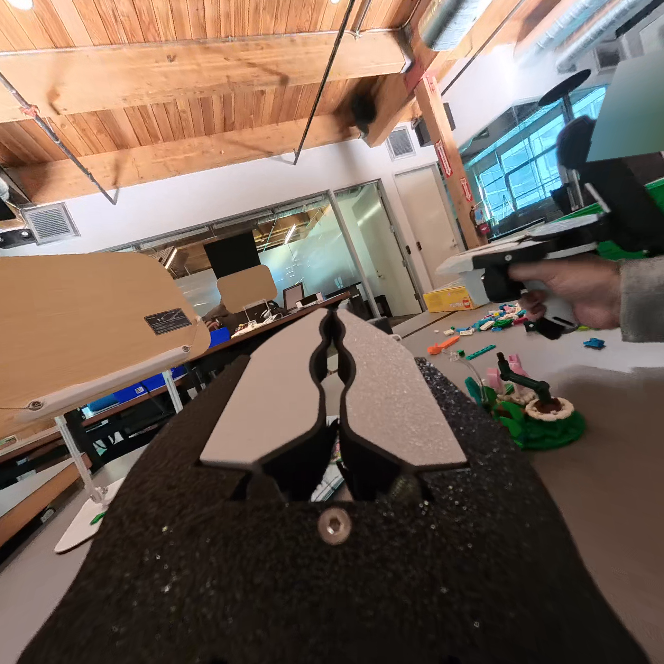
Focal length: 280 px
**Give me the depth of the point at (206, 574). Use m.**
0.044 m

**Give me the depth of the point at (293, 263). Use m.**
4.214 m

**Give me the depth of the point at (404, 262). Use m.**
4.907 m

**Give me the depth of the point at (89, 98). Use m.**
2.254 m

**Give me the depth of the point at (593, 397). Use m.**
0.228 m

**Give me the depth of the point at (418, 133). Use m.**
4.900 m

